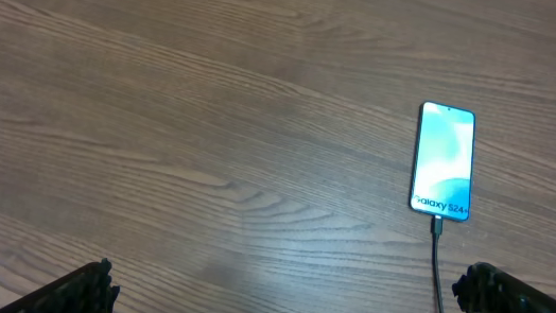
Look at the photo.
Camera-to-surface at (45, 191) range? ~42.0 centimeters
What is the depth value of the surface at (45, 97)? ~46.2 centimeters
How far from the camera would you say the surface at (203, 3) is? ~52.6 centimeters
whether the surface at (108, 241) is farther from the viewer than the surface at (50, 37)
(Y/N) N
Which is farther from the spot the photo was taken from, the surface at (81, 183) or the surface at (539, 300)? the surface at (81, 183)
